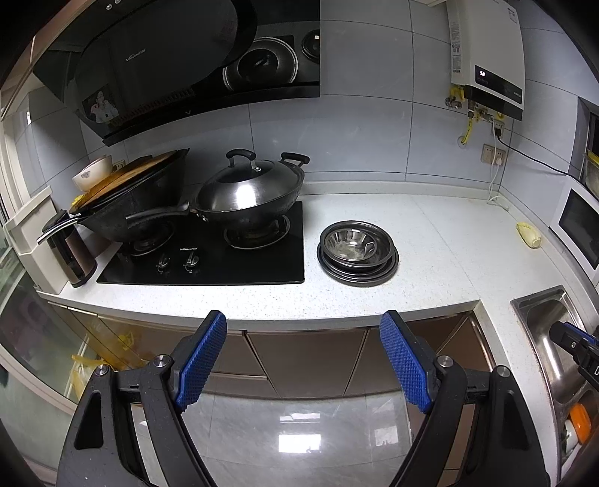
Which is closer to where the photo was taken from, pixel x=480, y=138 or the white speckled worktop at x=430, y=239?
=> the white speckled worktop at x=430, y=239
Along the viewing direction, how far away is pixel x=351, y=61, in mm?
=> 538 mm
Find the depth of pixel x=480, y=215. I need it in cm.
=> 53.6 cm
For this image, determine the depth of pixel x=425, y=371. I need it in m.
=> 0.068 m
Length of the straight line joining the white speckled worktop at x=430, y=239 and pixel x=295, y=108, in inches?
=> 23.0 in
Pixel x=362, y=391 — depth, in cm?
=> 69.5 cm
